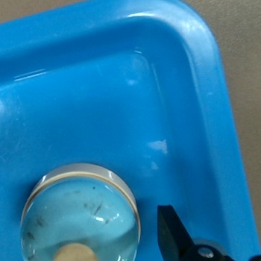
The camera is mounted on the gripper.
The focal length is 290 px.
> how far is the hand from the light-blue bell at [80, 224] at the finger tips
3.6 cm
